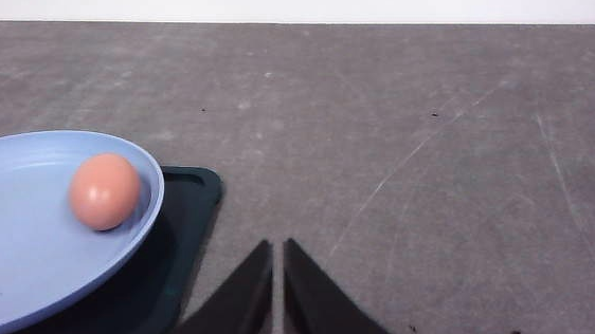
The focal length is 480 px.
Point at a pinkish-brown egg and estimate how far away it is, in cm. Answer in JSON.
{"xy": [104, 191], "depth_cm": 29.3}
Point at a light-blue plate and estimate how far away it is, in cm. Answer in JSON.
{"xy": [2, 236], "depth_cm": 31.1}
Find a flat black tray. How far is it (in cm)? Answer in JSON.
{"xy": [156, 289], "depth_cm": 27.6}
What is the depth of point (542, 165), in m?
0.38
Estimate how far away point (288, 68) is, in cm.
56.3
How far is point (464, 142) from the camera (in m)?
0.41
